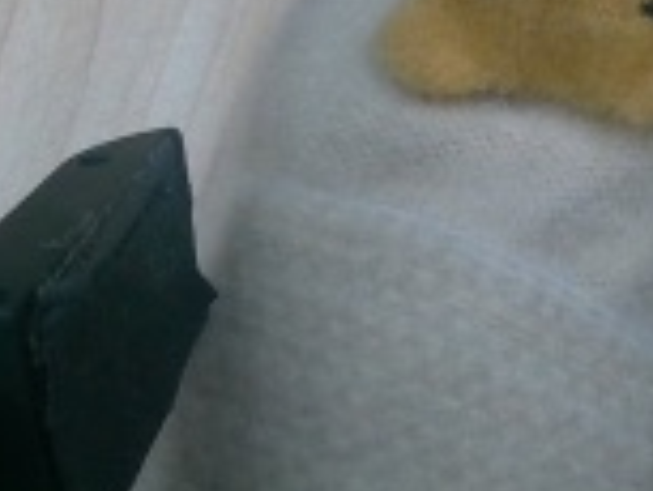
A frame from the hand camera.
How far is the spot at pixel column 642, row 403 from where the picture was taken? No need to be exact. The spot at pixel column 642, row 403 sits about 10 cm away.
distance from camera to the spot at pixel column 253, row 6? No need to be exact. The camera is 16 cm from the spot at pixel column 253, row 6.
What's the camera depth reading for the spot at pixel column 565, row 292? No need to be exact. It's 10 cm away.
what depth is the spot at pixel column 510, row 198 at
No need to be exact. That's 10 cm.
Now find how far the spot at pixel column 510, row 198 is from the spot at pixel column 253, row 6. No need to be exact. Straight line: 8 cm.
From where this photo was taken, how far away is the spot at pixel column 292, row 454? No need to be exact. Approximately 10 cm.
How far is the spot at pixel column 561, row 313 from me, looking through this camera? No need to be exact. 10 cm.
